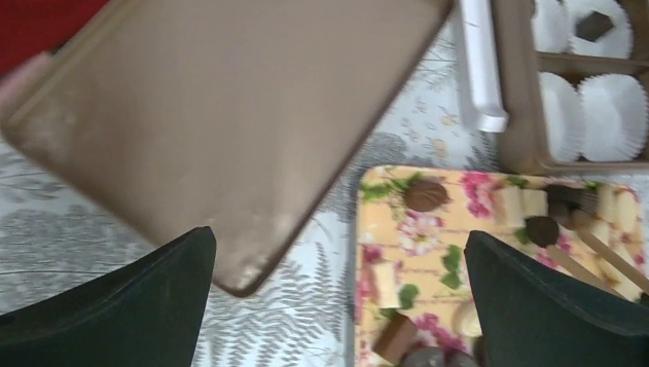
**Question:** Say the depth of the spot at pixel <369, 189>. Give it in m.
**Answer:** approximately 0.357 m

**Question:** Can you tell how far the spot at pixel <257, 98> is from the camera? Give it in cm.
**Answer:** approximately 34.6 cm

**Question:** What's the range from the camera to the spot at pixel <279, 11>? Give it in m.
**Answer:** approximately 0.359 m

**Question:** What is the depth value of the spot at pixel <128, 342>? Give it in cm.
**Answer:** approximately 9.1 cm

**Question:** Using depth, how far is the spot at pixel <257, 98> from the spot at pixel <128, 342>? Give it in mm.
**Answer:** approximately 273 mm

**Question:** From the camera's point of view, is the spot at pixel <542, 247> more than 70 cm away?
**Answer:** no

